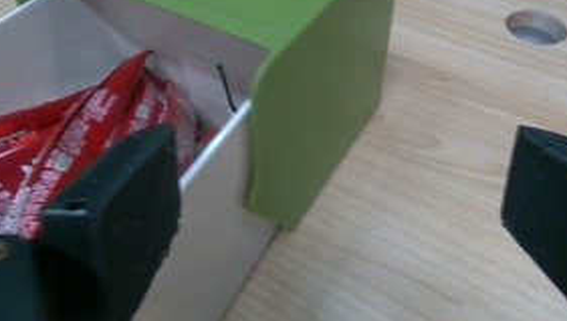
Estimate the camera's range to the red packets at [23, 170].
18.6 centimetres.
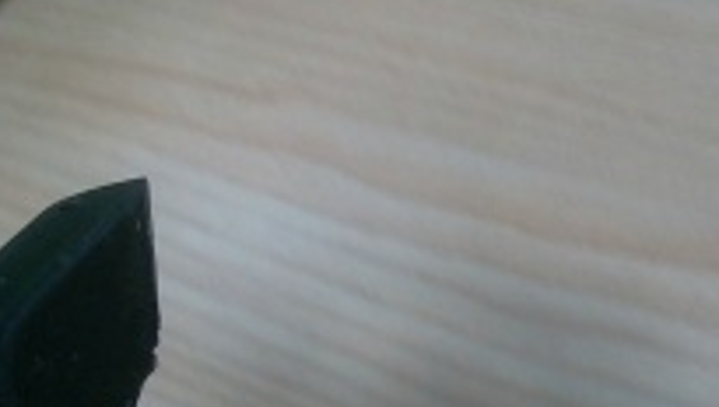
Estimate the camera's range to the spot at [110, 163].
19.7 centimetres.
